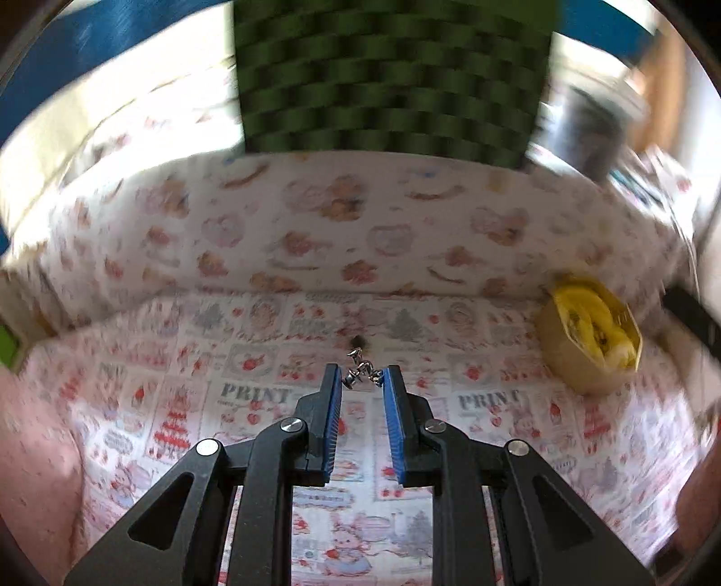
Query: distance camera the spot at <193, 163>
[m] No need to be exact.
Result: Somewhere near 0.15 m.
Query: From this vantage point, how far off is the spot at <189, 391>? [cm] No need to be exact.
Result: 18 cm or so.
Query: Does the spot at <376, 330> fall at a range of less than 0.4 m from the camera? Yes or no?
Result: yes
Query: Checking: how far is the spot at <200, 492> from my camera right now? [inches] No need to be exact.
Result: About 2 in.
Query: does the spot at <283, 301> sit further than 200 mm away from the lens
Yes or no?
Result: yes
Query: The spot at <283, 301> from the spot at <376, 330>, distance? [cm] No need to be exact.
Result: Roughly 9 cm in a straight line.
